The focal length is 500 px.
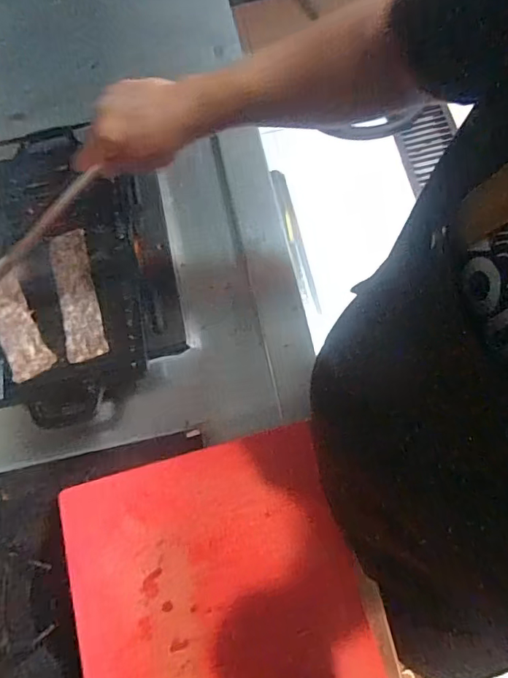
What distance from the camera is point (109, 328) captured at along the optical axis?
2.186 feet

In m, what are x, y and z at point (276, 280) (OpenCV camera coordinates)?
(0.032, -0.085, 0.709)

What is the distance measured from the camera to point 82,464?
64.2cm

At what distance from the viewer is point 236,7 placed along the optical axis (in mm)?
1555

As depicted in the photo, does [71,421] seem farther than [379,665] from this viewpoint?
Yes

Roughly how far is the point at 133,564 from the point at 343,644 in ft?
0.80

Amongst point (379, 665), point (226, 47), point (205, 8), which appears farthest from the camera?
point (226, 47)

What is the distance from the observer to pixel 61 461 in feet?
2.13

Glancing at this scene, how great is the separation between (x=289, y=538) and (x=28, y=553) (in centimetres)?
31.0

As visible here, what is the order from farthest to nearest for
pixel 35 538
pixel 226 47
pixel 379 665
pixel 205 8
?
1. pixel 226 47
2. pixel 205 8
3. pixel 35 538
4. pixel 379 665

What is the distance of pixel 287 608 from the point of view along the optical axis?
55.9cm

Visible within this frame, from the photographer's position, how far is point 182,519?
0.59 metres

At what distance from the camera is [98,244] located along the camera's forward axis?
0.68 m

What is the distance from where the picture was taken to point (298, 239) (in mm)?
849

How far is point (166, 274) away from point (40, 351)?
19.3 centimetres

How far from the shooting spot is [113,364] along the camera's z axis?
0.67m

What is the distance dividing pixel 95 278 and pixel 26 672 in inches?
17.92

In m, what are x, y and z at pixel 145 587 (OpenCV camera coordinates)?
(-0.120, 0.272, 0.570)

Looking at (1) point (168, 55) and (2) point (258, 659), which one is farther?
(1) point (168, 55)

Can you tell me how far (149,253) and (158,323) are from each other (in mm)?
101

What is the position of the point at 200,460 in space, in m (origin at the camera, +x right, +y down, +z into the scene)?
(-0.065, 0.144, 0.609)

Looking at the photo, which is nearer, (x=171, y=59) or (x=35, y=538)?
(x=35, y=538)
